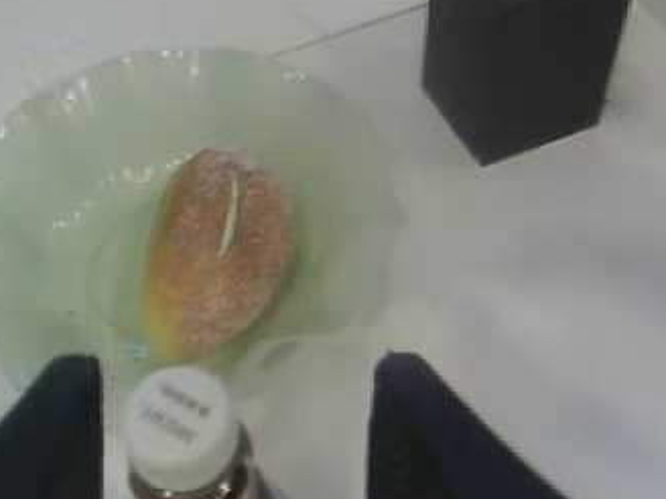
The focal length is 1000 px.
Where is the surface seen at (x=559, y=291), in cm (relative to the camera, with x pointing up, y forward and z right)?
(-1.9, 50.0, 10.7)

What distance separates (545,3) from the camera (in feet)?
1.52

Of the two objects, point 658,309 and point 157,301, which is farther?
point 658,309

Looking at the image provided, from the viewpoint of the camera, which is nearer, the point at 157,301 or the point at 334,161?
the point at 157,301

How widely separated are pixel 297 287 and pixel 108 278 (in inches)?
3.93

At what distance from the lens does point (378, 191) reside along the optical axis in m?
0.47

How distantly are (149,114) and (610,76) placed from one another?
0.24 m

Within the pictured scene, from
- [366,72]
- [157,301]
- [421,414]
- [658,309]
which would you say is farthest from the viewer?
[366,72]

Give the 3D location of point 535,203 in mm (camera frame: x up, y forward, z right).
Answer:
(24, 532, 103)

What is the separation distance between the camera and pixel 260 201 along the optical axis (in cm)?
46.5

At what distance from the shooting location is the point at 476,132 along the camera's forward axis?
0.54m

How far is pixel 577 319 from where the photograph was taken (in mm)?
490

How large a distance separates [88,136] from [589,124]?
272 mm

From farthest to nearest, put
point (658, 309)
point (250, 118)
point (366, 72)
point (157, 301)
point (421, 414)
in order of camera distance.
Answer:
point (366, 72) → point (250, 118) → point (658, 309) → point (157, 301) → point (421, 414)

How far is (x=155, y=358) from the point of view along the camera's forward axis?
47.3 centimetres

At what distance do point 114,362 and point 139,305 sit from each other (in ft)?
0.11

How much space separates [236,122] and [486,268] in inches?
5.98

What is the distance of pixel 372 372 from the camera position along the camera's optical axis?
18.75 inches

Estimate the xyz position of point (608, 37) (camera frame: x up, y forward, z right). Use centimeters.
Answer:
(10.4, 50.2, 13.4)

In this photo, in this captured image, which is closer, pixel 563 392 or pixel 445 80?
pixel 563 392

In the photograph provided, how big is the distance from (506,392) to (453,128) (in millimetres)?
162

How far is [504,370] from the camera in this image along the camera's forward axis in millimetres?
475

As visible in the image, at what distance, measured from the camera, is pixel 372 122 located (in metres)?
0.57
